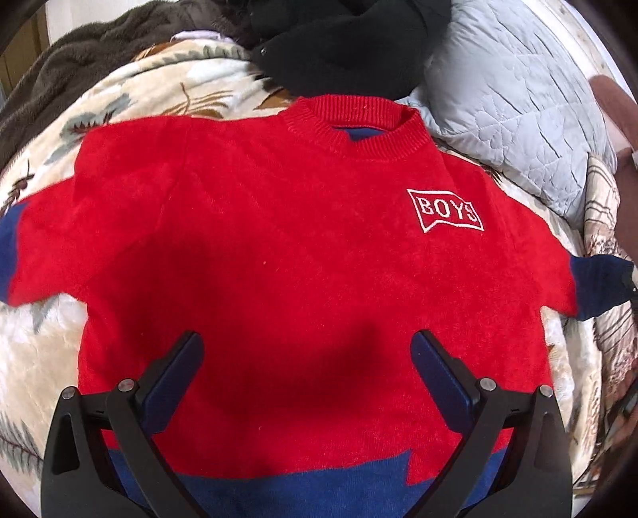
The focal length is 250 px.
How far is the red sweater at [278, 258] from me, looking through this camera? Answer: I'd estimate 14.6 cm.
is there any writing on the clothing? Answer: yes, it says boys
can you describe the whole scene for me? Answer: a red sweater with blue cuffs and a blue hem is spread out on a cream blanket with a leafy print. black fabric, a dark fuzzy cloth and a light grey quilted item are bunched up behind it. two dark gripper fingers reach in from the bottom of the view.
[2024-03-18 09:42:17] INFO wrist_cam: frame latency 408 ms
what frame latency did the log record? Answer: the log recorded a frame latency of 408 ms.
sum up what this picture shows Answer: a gripper's two fingers are over a piece of red and blue clothing laid out flat on a leaf-patterned blanket.
